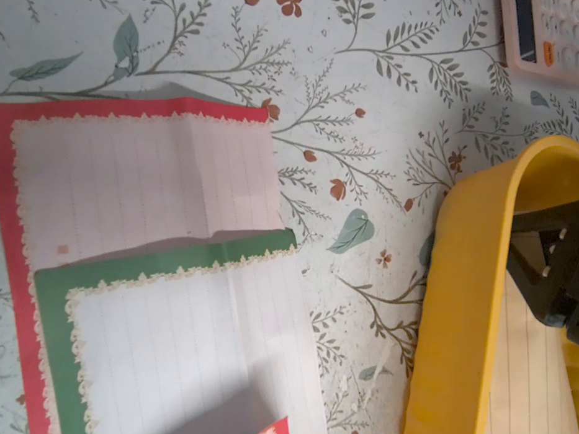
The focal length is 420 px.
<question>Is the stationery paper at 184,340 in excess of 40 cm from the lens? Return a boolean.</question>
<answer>false</answer>
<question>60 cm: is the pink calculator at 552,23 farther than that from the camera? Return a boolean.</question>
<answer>false</answer>
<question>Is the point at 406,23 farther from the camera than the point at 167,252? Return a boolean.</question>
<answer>true</answer>
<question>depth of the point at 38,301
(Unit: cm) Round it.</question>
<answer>17 cm</answer>
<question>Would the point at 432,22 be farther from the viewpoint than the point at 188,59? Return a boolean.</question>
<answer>true</answer>
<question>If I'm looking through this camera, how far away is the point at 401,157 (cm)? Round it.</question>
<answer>26 cm</answer>
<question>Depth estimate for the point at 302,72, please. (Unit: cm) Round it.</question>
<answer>24 cm</answer>
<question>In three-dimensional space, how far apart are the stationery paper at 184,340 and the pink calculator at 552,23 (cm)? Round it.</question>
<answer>33 cm</answer>
